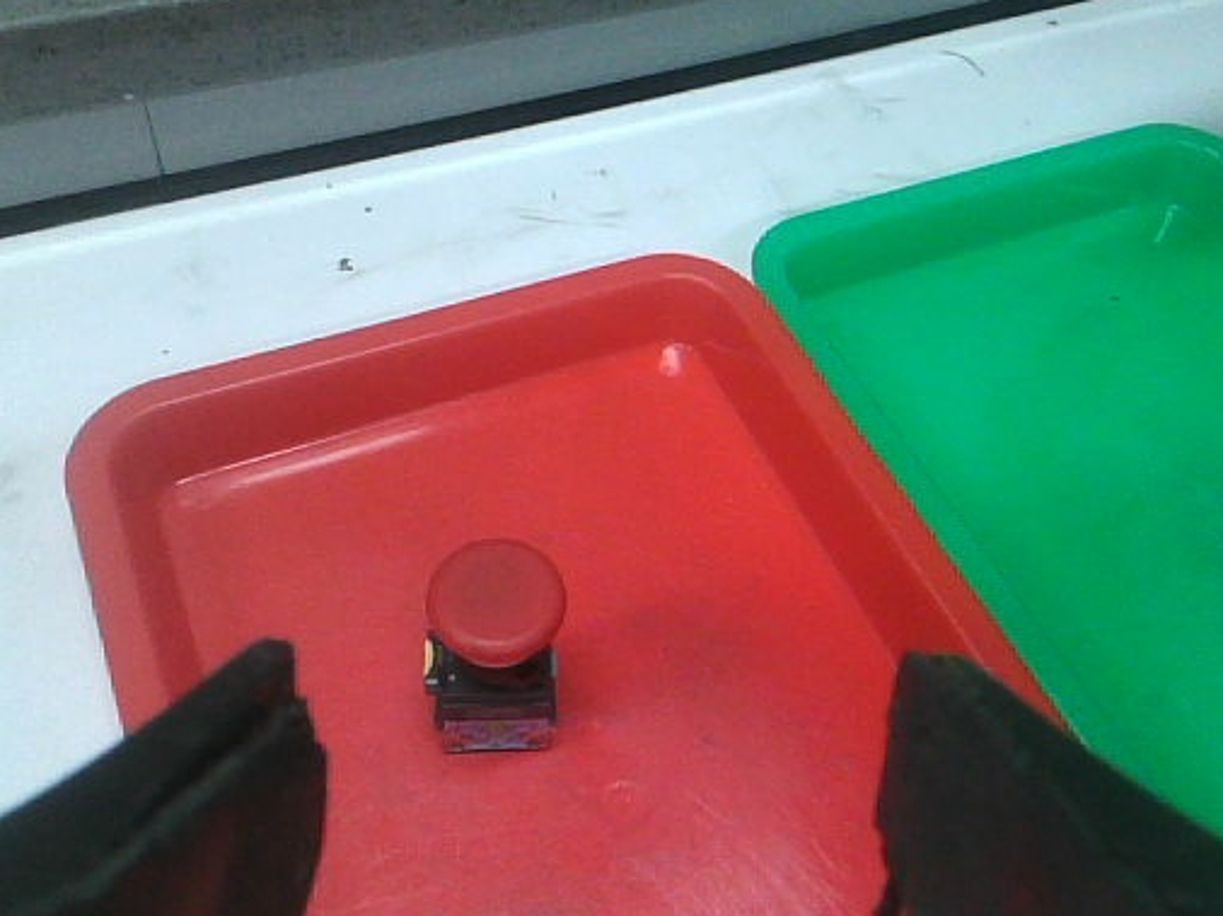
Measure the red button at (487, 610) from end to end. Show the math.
True size: about 3.6 cm
Endpoints: (450, 648), (542, 556)
Size in pixels = sqrt((542 - 450)^2 + (648 - 556)^2) = 130 px
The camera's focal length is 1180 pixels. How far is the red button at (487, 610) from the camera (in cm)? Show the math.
Depth = focal length * true size / size in pixels = 1180 * 3.6 / 130 = 32.7 cm
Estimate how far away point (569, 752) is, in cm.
37.7
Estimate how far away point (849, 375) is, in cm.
45.3
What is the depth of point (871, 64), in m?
0.62
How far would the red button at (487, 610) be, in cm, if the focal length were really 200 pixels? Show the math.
Depth = focal length * true size / size in pixels = 200 * 3.6 / 130 = 5.5 cm
